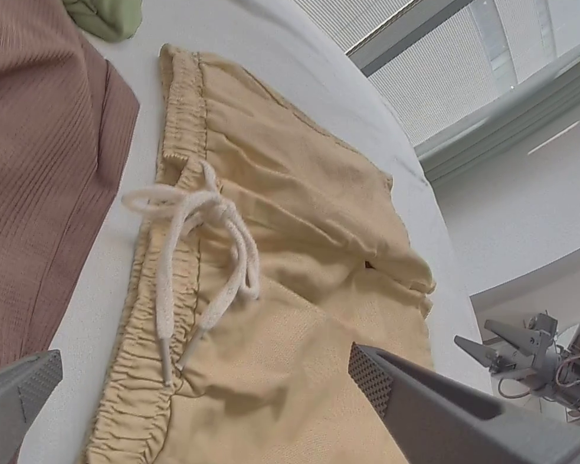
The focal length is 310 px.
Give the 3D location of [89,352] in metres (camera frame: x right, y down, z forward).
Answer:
(-0.086, 0.057, 0.113)

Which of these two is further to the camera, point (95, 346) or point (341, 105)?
point (341, 105)

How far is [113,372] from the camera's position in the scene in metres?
0.108

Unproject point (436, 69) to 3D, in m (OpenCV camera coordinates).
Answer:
(0.792, -0.790, 1.431)

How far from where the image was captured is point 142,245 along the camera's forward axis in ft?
0.490

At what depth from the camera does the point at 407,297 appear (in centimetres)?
45.2

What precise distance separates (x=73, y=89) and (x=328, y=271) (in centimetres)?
22.9

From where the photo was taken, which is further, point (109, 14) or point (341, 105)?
point (341, 105)

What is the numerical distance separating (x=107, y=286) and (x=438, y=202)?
228.7 cm

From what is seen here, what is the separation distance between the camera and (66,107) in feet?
0.368

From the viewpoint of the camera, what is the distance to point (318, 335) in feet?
0.789

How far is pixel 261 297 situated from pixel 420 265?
33.0 centimetres

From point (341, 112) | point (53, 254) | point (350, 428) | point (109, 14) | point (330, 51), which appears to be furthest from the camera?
point (330, 51)

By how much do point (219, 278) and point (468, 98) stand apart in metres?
1.985

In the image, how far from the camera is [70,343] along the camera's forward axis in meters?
0.108

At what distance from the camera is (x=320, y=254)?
0.256 meters

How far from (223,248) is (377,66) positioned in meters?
1.500

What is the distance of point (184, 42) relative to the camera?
26.0 cm

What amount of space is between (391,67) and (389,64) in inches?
0.88

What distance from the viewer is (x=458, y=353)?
2.162 feet

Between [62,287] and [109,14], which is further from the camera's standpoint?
[109,14]

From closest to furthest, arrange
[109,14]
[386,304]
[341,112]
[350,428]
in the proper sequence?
[109,14] → [350,428] → [386,304] → [341,112]

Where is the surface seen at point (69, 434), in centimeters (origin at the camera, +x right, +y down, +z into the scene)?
(-8.3, 8.8, 9.1)
